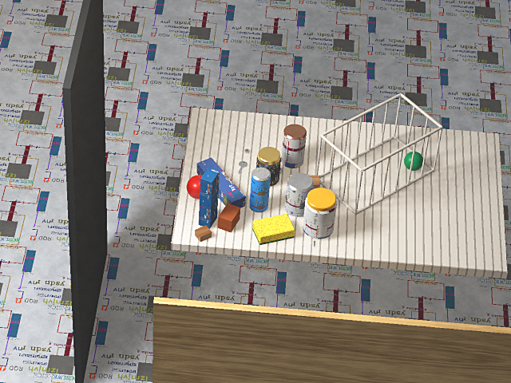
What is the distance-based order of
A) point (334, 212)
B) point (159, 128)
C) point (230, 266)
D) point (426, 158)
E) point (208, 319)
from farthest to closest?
point (159, 128), point (230, 266), point (426, 158), point (334, 212), point (208, 319)

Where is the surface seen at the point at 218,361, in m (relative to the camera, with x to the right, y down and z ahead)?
(-0.097, 0.444, 4.121)

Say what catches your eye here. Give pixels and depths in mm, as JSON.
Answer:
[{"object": "box", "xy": [208, 197], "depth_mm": 4296}]

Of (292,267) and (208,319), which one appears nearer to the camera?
(208,319)

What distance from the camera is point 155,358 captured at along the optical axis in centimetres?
412.9

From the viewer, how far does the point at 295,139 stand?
4.482 metres

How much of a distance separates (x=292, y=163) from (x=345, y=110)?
4.164 feet

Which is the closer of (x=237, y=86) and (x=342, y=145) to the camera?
(x=342, y=145)

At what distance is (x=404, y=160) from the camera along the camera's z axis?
4.570 m

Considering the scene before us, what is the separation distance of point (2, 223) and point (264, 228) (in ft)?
4.205

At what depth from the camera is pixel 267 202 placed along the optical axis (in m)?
4.422

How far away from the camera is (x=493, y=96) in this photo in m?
5.881

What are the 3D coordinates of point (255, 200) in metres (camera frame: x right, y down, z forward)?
(-0.001, 0.026, 4.400)

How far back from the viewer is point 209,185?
4.263 m

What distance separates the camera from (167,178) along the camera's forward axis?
17.982 feet

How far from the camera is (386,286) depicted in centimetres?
518.1

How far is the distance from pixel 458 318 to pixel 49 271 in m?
1.337

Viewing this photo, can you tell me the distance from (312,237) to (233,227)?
0.724 feet
